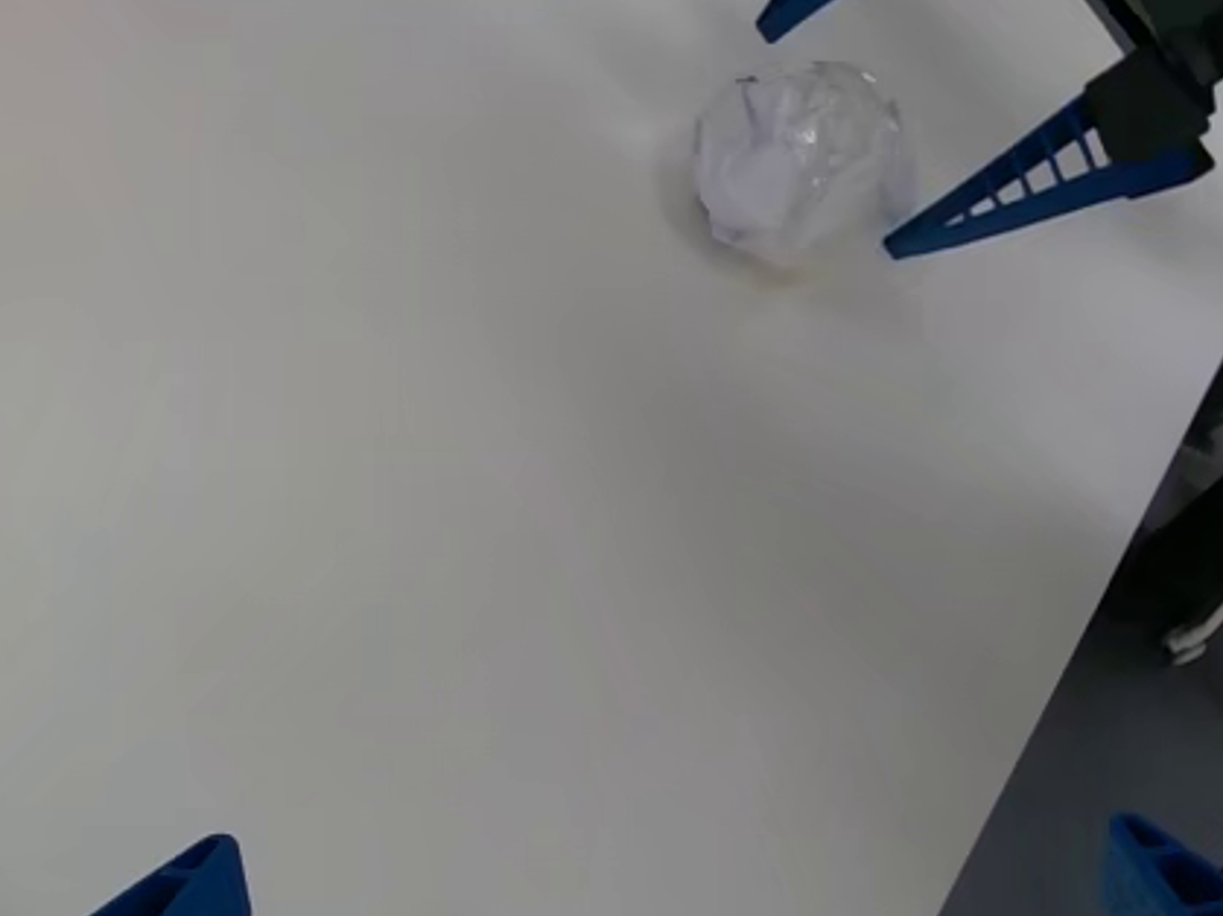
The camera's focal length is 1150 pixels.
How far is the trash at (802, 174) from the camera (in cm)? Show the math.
Actual span ≈ 6.1 cm
Edge pixels: (774, 68), (821, 242)
Span in the image = sqrt((821 - 774)^2 + (242 - 68)^2) = 180 px
Depth = focal length * actual span / span in the image = 1150 * 6.1 / 180 = 39.0 cm
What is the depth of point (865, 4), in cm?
54.8
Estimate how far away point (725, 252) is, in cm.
40.0
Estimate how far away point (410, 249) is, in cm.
33.0
